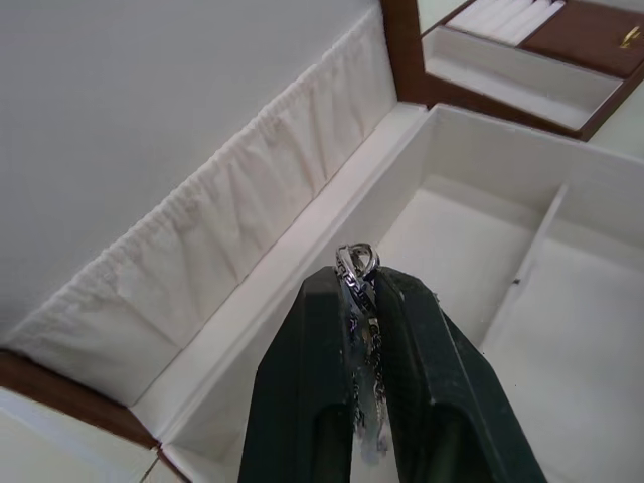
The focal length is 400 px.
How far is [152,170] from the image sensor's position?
133 mm

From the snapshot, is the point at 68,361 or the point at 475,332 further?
the point at 475,332

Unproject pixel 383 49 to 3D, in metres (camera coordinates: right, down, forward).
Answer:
(0.034, -0.104, 0.215)

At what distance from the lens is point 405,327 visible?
0.229 ft

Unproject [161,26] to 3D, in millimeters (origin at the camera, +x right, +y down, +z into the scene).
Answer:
(-49, -65, 120)

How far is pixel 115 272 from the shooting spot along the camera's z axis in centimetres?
13.2

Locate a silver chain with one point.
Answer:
[360, 292]

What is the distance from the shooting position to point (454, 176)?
0.829ft

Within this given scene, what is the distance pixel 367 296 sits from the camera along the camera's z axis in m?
0.090

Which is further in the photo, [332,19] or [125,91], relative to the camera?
[332,19]

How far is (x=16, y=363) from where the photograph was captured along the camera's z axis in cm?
11.3

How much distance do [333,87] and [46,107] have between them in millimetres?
125

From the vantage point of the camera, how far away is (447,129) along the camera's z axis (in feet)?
0.766

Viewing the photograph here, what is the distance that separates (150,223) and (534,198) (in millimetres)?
206

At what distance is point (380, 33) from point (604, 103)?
15.3cm

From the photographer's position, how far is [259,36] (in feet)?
0.494

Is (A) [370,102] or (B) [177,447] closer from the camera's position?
(B) [177,447]

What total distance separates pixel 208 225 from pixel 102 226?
41mm
